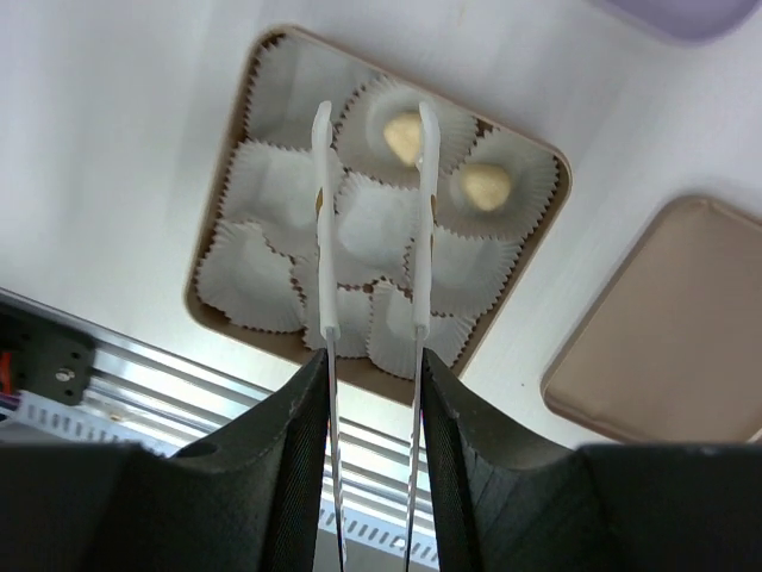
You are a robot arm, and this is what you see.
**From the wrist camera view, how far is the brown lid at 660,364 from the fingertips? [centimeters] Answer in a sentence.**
The separation between the fingertips and the brown lid at 660,364 measures 29.8 cm.

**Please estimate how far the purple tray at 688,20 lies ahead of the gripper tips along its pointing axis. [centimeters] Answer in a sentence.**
Looking down the gripper's axis, the fingertips are behind the purple tray at 688,20 by 20.0 cm.

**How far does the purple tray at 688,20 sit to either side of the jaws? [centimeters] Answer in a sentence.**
The lateral move that lines the hand up with the purple tray at 688,20 is 17.8 cm to the right.

